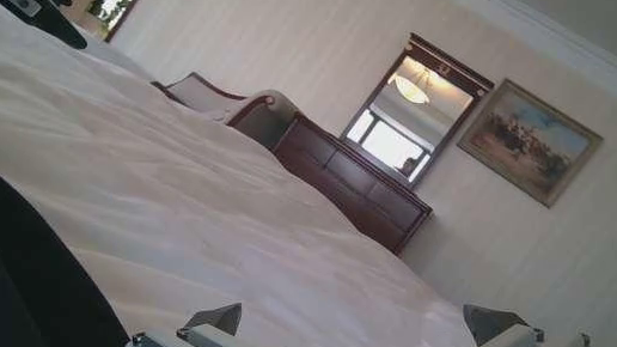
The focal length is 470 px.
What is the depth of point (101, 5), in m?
4.65
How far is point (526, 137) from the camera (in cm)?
336.9
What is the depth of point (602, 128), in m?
3.27
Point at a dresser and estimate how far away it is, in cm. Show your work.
Pixel: (380, 207)
Opposite edges: (282, 136), (414, 232)
Span in the image = sqrt((414 - 282)^2 + (232 - 136)^2) = 163 px
Actual span: about 112.4 cm
Distance from the camera = focal length * actual span / span in the image = 470 * 112.4 / 163 = 324.1 cm
